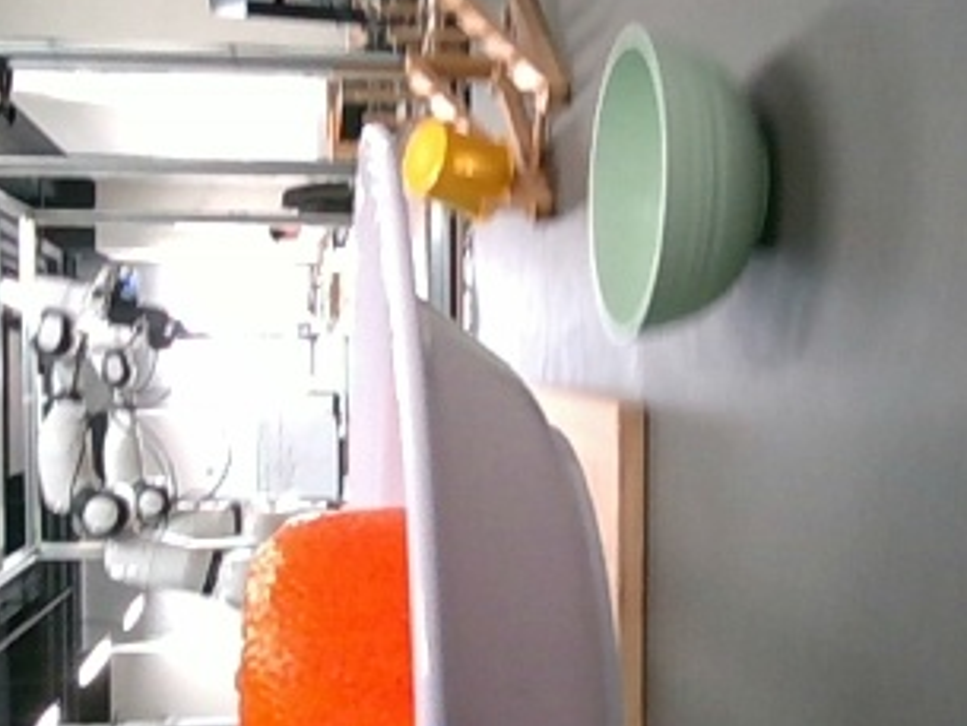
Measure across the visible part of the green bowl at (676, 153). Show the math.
Real size: about 11.1 cm
Edges: (680, 45), (680, 318)
Size in the image = 318 - 45 = 273 px
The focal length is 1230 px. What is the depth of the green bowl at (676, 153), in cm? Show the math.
Distance = focal length * real size / size in the image = 1230 * 11.1 / 273 = 50.0 cm
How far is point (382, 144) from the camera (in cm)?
22.1
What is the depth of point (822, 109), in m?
0.467
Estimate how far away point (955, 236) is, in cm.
37.0
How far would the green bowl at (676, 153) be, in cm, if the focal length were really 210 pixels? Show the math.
Distance = focal length * real size / size in the image = 210 * 11.1 / 273 = 8.5 cm
